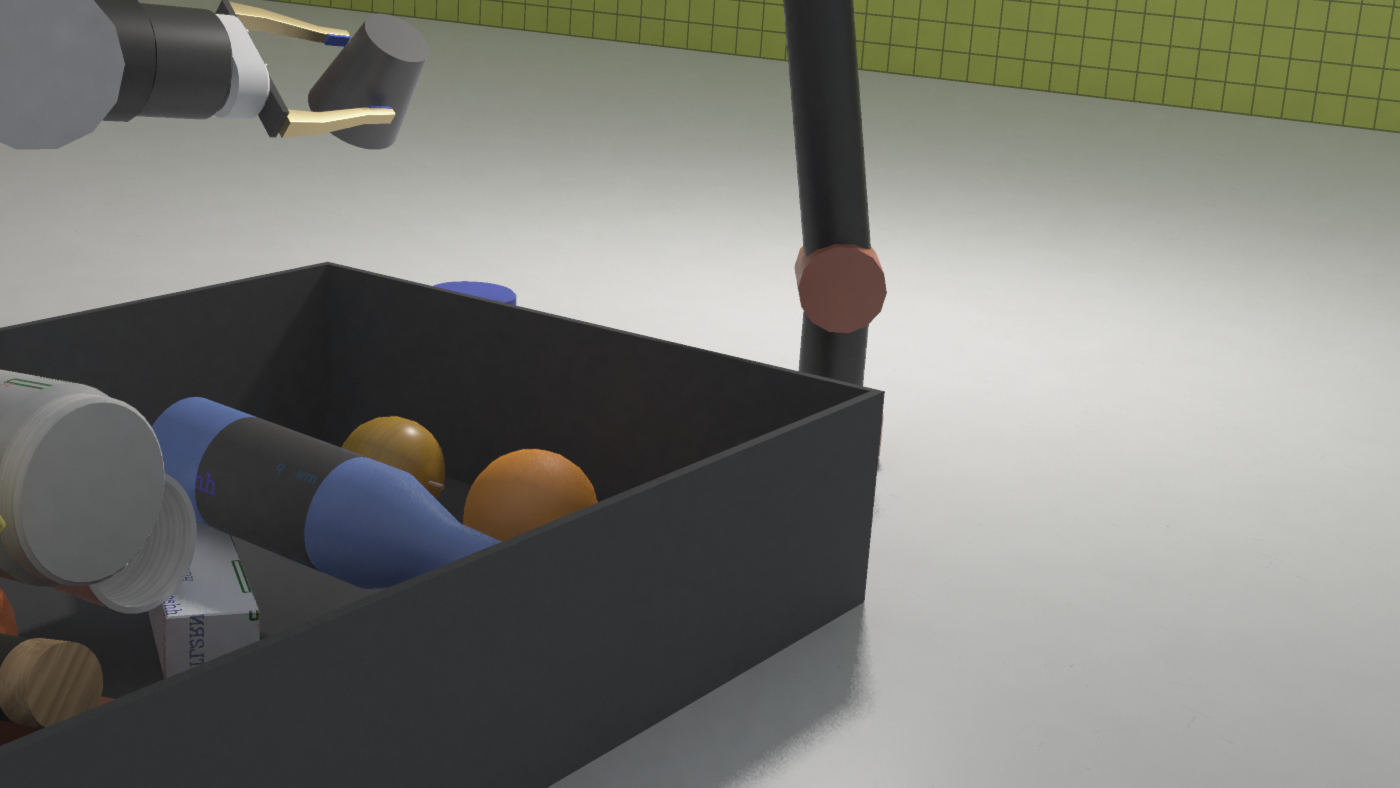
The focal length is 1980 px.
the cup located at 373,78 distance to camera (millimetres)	1407
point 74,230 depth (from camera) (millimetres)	1840
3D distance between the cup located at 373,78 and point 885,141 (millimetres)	1406
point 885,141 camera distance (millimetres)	2721
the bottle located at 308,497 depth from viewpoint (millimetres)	945
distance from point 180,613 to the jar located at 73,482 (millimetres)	138
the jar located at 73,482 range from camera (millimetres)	784
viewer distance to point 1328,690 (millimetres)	1007
